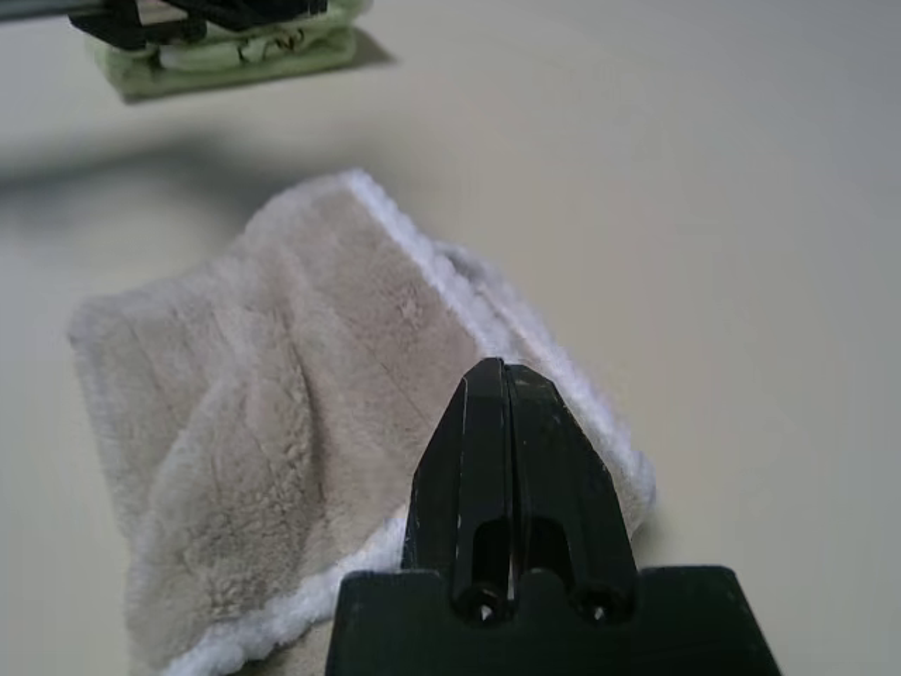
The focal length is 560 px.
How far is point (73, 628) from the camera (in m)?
0.15
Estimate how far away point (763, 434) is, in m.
0.22
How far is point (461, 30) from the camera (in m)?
0.49
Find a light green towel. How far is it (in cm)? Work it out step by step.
Location: (314, 42)
Endpoints: (101, 71), (353, 31)
Span in the image = √((353 - 101)² + (71 - 31)²) = 255 px
Actual span ≈ 16.8 cm
Distance from the camera = focal length × actual span / span in the image = 560 × 16.8 / 255 = 36.9 cm
